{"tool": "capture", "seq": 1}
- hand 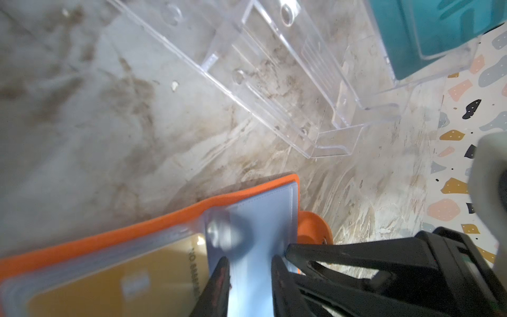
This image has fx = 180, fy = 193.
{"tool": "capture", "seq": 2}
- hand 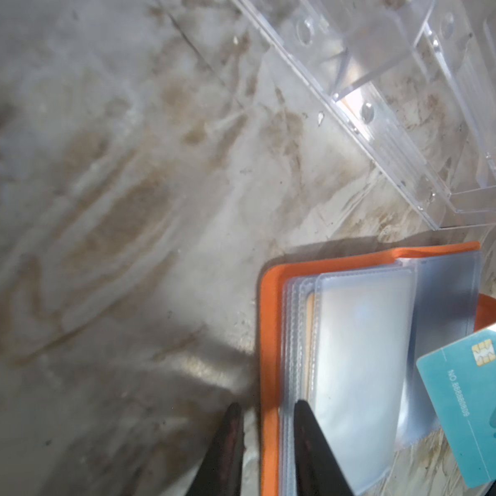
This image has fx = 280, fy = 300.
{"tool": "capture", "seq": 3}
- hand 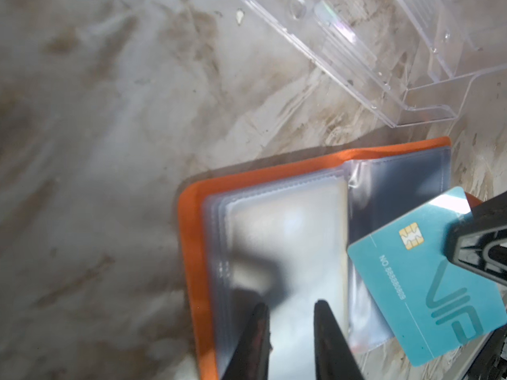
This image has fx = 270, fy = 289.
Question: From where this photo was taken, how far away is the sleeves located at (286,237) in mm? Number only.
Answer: 102

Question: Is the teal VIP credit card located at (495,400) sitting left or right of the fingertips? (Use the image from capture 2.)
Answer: right

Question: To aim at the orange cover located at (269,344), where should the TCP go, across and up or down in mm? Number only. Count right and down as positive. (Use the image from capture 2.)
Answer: 1, -20

